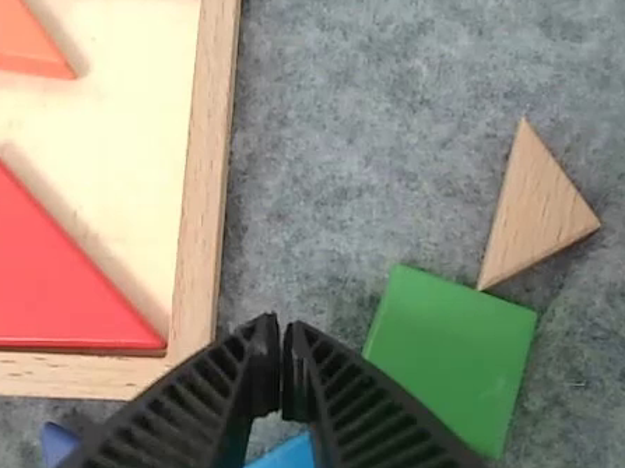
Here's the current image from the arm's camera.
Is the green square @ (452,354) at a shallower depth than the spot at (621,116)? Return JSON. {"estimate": true}
